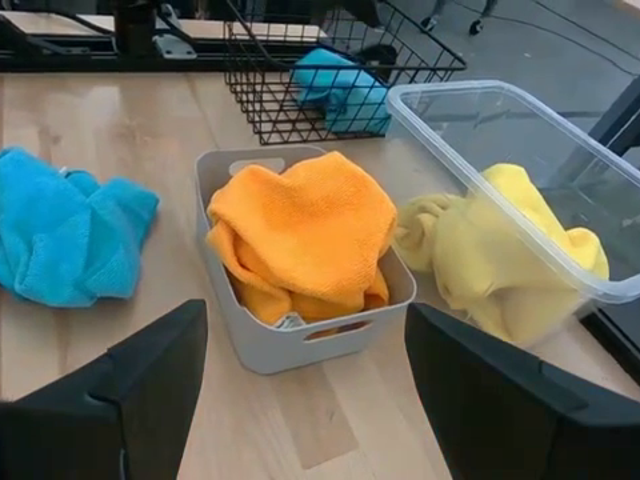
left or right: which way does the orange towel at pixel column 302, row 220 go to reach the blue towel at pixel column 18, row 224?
left
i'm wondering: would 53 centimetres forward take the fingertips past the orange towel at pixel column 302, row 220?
yes
